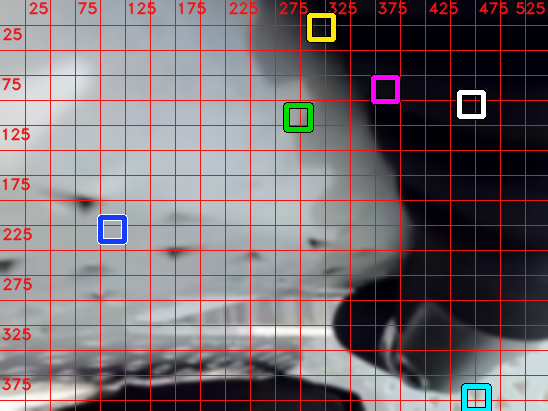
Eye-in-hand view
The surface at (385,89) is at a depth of 0.064 m.
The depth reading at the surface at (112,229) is 0.063 m.
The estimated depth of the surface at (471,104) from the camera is 0.057 m.
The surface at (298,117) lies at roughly 0.066 m from the camera.
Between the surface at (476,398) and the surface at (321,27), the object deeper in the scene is the surface at (476,398).
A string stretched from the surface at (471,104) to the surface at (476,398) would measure 0.180 m.
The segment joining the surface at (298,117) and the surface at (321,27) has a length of 0.011 m.
